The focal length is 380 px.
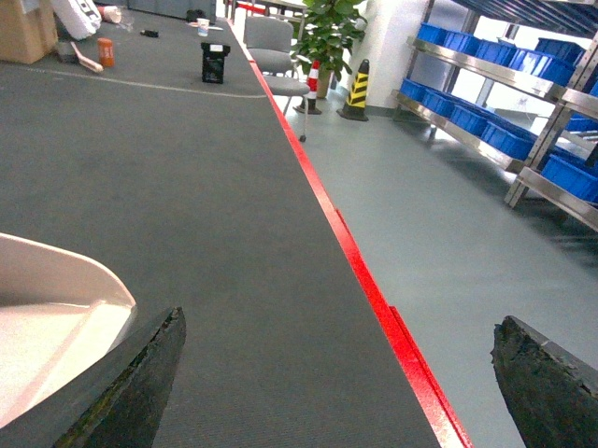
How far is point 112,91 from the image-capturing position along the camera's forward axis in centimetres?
108.7

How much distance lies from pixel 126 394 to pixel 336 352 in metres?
0.406

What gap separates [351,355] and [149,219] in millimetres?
389

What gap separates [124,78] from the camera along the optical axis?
1.198 meters

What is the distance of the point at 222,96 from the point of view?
1240mm

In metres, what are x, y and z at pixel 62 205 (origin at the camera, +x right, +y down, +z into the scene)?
(-0.393, -0.043, 0.597)

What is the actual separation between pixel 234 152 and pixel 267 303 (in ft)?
1.671

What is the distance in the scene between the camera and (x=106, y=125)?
89.1cm

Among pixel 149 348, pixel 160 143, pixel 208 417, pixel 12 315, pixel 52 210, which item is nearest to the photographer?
pixel 149 348

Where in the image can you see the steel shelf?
(547, 142)

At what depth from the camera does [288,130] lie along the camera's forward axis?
3.528 feet

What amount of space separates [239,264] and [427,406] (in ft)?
1.026

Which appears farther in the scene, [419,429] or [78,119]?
[78,119]

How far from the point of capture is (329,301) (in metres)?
0.529

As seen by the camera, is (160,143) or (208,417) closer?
(208,417)

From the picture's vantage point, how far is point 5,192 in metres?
0.596

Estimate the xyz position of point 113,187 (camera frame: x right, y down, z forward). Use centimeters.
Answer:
(-34.9, -8.2, 67.1)

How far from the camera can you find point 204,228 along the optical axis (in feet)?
2.036
